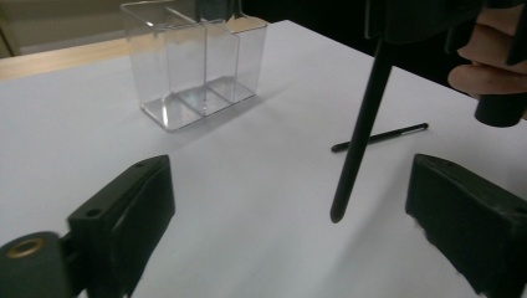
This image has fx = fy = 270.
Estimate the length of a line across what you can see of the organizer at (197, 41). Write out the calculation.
Physical size ≈ 13.4 cm
Edges: (133, 69), (264, 45)
Size in the image = √((264 − 133)² + (69 − 45)²) = 133 px
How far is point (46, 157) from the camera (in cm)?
21.8
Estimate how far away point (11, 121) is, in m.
0.242
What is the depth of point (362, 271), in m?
0.189
